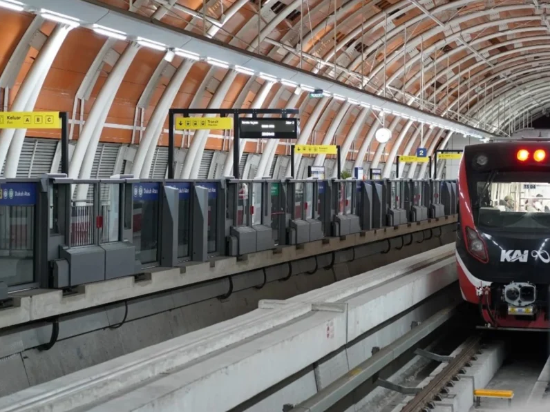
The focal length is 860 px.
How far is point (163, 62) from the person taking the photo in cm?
2801

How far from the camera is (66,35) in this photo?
2337 cm

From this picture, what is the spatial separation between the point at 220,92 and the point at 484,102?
92.3 ft

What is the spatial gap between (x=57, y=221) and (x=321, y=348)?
3.83 metres

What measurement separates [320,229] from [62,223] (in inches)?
344

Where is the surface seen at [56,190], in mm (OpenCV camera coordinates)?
(-2546, -185, 10202)

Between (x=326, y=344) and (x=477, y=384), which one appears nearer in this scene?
(x=326, y=344)

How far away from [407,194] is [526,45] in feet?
82.8

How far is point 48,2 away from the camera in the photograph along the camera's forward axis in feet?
36.8

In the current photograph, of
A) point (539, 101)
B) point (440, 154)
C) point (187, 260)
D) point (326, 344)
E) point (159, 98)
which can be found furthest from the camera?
point (539, 101)

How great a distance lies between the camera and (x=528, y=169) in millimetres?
11562

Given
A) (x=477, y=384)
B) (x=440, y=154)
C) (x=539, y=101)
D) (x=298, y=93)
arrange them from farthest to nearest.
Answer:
(x=539, y=101), (x=440, y=154), (x=298, y=93), (x=477, y=384)

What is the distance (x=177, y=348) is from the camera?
6.64 meters

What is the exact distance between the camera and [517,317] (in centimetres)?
1138

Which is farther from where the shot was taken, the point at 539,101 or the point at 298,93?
the point at 539,101

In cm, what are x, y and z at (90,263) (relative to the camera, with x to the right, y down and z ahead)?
(-220, 69, 1040)

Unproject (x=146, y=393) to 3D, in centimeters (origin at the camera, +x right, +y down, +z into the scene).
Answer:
(-79, 115, 535)

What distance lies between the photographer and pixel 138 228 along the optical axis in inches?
467

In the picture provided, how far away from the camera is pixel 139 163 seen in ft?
90.8

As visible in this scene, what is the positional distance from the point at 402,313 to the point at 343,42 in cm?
2414

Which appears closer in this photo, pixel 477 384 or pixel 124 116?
pixel 477 384

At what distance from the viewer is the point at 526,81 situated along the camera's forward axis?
5779 cm

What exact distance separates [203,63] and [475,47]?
20107 mm
